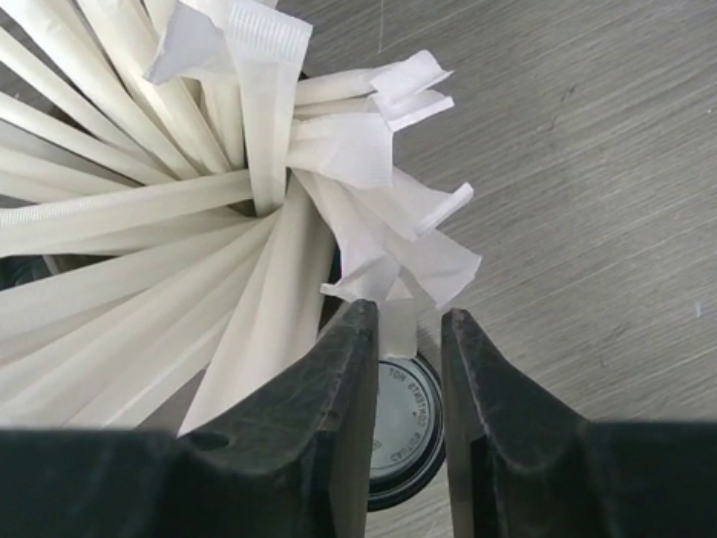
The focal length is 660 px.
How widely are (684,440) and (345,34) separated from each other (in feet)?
1.08

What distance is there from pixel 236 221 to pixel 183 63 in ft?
0.44

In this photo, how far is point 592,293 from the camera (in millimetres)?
354

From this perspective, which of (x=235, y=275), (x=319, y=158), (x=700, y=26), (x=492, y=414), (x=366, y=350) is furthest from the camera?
(x=700, y=26)

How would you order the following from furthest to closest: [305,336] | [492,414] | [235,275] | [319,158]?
[235,275], [305,336], [319,158], [492,414]

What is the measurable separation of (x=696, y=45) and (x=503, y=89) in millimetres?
103

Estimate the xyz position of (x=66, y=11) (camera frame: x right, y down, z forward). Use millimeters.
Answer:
(-67, -60, 158)

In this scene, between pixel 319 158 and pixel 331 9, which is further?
pixel 331 9

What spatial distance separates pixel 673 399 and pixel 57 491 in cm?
38.6

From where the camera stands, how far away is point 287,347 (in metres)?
0.20

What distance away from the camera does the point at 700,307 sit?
13.79 inches

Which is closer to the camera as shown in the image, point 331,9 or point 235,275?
point 235,275

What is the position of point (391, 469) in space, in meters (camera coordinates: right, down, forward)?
(0.019, 0.108, 0.362)

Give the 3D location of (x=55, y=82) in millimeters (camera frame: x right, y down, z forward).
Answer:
(-83, -52, 189)

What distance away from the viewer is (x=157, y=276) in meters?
0.22

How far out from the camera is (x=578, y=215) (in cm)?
34.5

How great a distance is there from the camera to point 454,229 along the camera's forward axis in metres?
0.35

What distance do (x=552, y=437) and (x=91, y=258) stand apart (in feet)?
0.57

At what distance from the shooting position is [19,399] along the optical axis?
6.47 inches

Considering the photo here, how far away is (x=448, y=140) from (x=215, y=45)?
0.23m

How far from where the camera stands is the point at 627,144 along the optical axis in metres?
0.34

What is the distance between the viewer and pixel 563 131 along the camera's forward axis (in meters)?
0.34

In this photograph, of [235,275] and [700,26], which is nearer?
[235,275]
